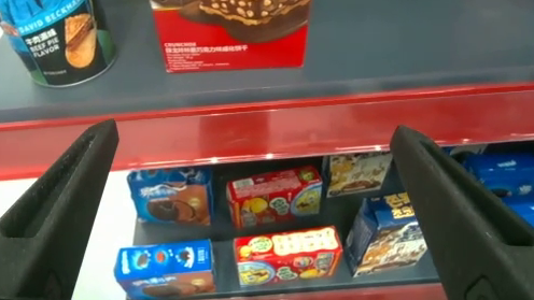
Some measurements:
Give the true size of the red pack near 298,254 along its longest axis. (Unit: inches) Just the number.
5.6
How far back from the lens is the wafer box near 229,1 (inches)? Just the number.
8.1
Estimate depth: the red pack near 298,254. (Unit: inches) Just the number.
18.7
